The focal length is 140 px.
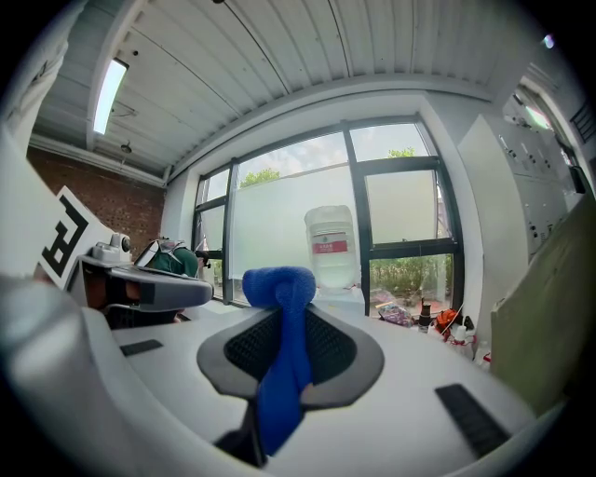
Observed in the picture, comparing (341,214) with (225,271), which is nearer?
(341,214)

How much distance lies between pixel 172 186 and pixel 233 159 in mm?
1722

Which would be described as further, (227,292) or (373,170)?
(227,292)

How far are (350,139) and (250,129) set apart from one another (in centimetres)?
130.4

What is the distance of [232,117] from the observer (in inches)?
61.06

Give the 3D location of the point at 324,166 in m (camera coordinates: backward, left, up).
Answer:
(-1.501, -0.317, 0.803)

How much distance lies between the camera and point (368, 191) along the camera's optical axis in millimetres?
1291

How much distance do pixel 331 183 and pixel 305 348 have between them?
5.093 feet

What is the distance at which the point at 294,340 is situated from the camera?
9.1 cm

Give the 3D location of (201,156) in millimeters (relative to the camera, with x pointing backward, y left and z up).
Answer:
(-1982, 1654, 1380)

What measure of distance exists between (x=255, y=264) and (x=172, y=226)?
1.893m

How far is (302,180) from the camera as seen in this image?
1.588 meters

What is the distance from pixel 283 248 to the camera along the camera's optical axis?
1579mm

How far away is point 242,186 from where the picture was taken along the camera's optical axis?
1.967 meters

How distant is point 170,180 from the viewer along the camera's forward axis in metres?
2.444

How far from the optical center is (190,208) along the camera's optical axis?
2188mm

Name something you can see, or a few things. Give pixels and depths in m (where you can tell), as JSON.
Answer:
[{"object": "dispenser", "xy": [334, 261], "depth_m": 0.681}, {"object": "cloth", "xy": [280, 354]}]
